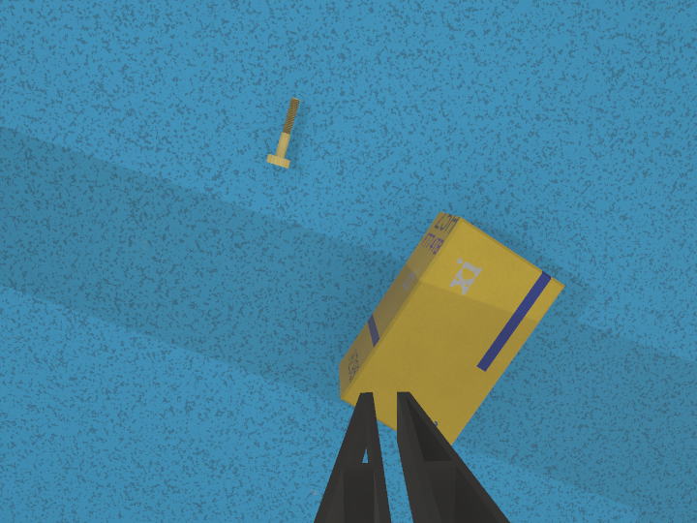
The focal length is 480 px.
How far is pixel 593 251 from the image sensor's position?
16.3 centimetres

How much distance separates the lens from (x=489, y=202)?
0.521 feet

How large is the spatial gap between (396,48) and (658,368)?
0.470ft

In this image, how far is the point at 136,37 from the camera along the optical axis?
0.484 feet

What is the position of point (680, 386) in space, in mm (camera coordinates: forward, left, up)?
(172, -119, -45)

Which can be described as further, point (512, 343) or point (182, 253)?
point (182, 253)

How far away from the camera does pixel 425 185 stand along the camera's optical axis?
0.16 metres

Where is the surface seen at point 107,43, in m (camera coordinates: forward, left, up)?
(0.147, 0.074, 0.067)

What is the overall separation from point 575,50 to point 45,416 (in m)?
0.21

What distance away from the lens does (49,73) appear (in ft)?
0.49

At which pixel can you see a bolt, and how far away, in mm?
(285, 137), 149 mm

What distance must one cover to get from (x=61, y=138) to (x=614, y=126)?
178mm

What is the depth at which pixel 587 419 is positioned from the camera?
0.566 feet

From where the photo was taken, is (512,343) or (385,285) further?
(385,285)

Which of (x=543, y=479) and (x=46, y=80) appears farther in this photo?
(x=543, y=479)

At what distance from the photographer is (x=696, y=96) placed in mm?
155

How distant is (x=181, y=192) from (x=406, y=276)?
77 mm

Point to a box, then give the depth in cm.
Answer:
(447, 325), 13.6 cm

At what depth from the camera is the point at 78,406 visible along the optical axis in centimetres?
16.6
